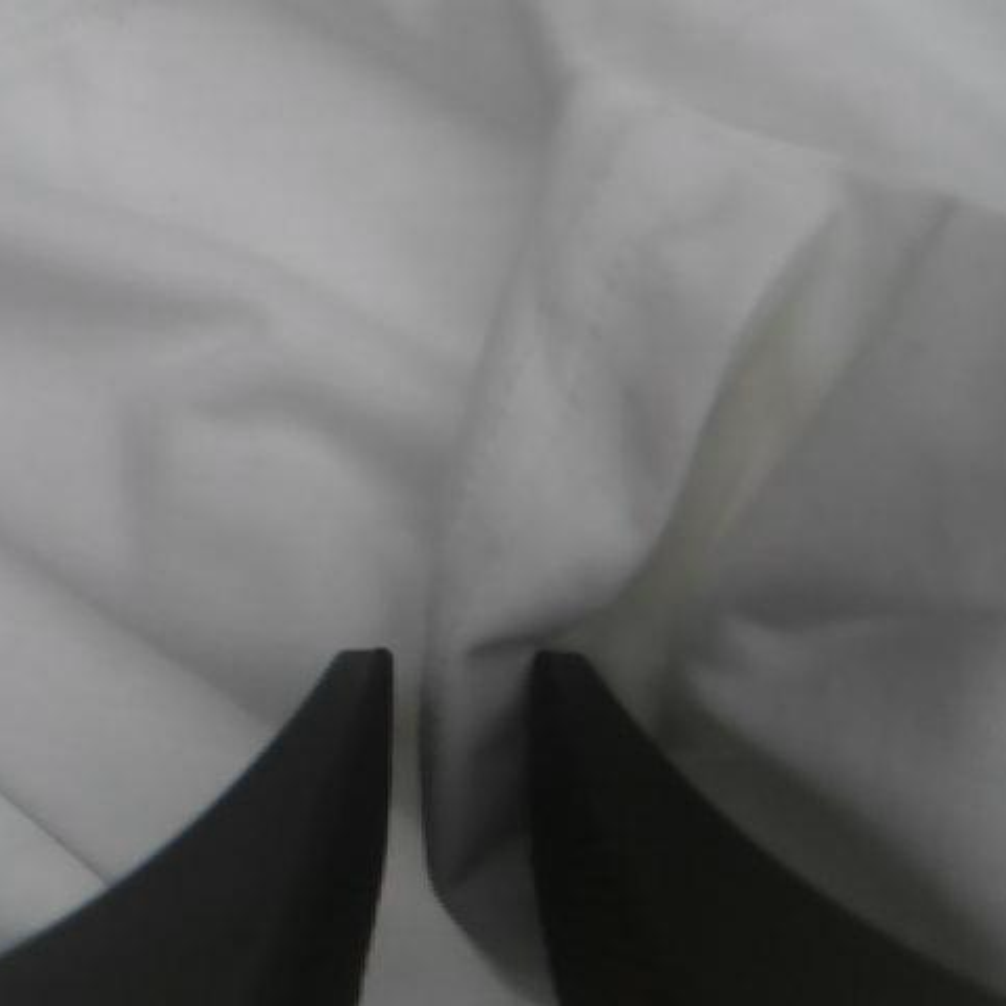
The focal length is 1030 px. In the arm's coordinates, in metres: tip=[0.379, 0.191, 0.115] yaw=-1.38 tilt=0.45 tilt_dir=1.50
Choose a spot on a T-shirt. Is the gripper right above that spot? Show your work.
T-shirt: at (202, 315)
Spot straight below the gripper: (519, 660)
Gap right in the picture ≈ -0.049 m
Gap up in the picture ≈ 0.043 m
Picture right, in the arm's axes = (cos(yaw), sin(yaw)) = (cos(-1.38), sin(-1.38)) = (0.190, -0.982)
Picture up, in the arm's axes = (-sin(yaw), cos(yaw)) = (0.982, 0.190)
Move = gap right × picture right + gap up × picture up = -0.049 × (0.190, -0.982) + 0.043 × (0.982, 0.190) = (0.033, 0.056) m
Goal = tip + move = (0.379, 0.191) + (0.033, 0.056) = (0.412, 0.247) m
Length of the move = √(0.033² + 0.056²) = 0.065 m
Lined up (within 0.02 m)? 0.065 ≥ 0.02, so no
